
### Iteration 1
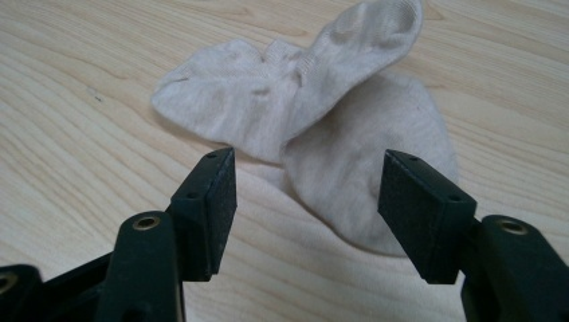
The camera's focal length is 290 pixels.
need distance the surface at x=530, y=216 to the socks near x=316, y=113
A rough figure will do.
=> 12 centimetres.
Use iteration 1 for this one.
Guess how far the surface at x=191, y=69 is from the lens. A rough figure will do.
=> 18 centimetres.

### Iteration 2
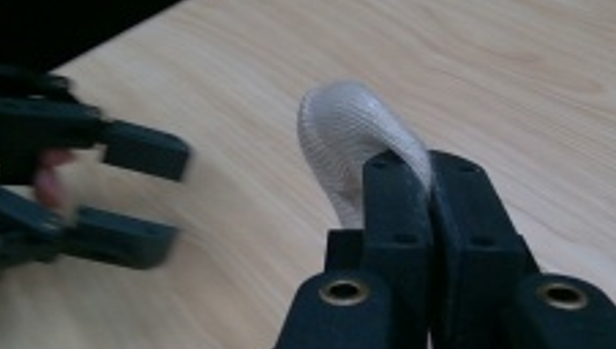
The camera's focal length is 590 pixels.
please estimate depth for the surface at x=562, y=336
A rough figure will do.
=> 6 centimetres.

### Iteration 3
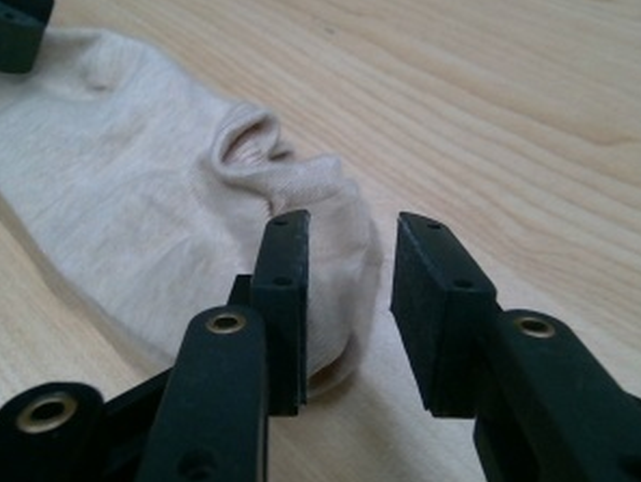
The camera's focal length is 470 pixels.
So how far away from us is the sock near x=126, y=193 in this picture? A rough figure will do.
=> 14 centimetres.
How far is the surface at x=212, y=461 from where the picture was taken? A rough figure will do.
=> 5 centimetres.
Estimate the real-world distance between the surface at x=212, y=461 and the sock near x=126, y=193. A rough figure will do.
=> 11 centimetres.
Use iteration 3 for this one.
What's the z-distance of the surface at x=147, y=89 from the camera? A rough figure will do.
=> 16 centimetres.
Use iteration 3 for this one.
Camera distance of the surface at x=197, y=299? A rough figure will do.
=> 12 centimetres.
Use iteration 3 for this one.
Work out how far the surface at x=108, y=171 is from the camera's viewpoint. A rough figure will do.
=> 15 centimetres.
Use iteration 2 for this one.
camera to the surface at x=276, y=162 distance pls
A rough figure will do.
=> 32 centimetres.
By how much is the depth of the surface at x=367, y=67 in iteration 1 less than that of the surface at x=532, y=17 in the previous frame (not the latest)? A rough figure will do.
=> 23 centimetres.
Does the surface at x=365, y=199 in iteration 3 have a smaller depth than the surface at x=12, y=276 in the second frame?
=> Yes.
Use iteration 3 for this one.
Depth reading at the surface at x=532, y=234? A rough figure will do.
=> 15 centimetres.
